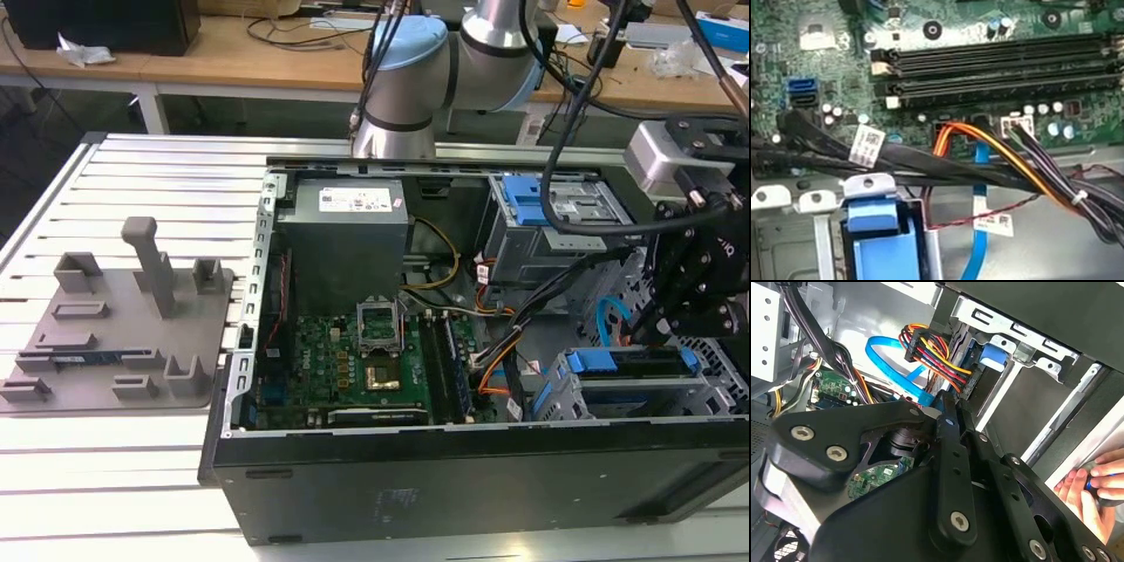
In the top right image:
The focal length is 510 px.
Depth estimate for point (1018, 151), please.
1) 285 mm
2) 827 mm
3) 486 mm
1
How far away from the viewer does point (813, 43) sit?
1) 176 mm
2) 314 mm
2
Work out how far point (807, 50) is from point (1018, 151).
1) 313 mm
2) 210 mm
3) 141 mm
3
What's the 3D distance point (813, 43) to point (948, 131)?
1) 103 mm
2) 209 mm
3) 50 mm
1
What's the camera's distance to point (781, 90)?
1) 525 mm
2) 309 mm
2
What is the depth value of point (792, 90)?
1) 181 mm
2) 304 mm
2
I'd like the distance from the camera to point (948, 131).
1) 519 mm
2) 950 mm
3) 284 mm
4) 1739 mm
3
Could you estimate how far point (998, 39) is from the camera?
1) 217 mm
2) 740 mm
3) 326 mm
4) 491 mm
3
